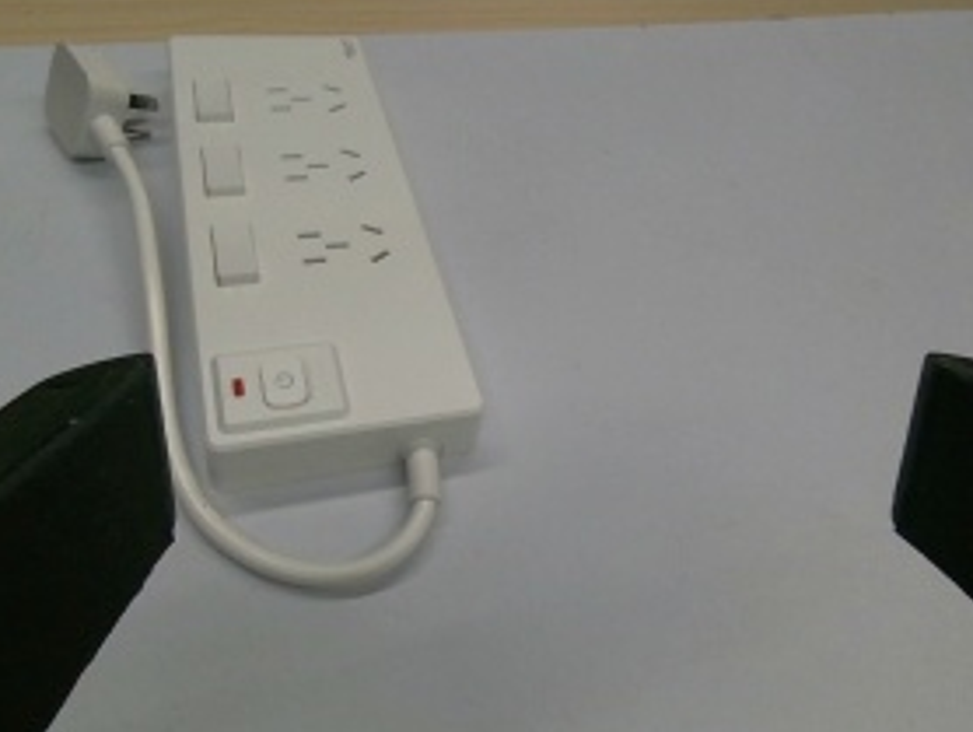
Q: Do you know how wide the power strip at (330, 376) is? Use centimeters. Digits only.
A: 8.3
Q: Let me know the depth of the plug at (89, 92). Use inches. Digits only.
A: 11.2
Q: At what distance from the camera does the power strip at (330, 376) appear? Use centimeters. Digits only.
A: 23.5
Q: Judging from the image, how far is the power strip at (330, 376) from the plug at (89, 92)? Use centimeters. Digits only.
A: 15.7
